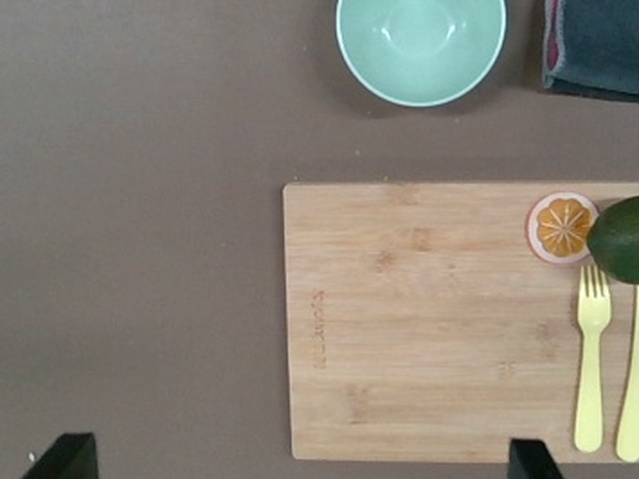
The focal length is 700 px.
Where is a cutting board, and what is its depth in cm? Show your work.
Location: (432, 334)
Endpoints: (493, 184), (493, 461)
Span in pixels = 461 - 184 = 277 px
Actual span ≈ 23.7 cm
Distance = focal length · actual span / span in pixels = 700 · 23.7 / 277 = 59.9 cm
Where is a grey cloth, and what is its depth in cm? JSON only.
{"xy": [629, 9], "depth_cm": 51.9}
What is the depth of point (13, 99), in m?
0.577
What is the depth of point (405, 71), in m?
0.538
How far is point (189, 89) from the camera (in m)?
0.567
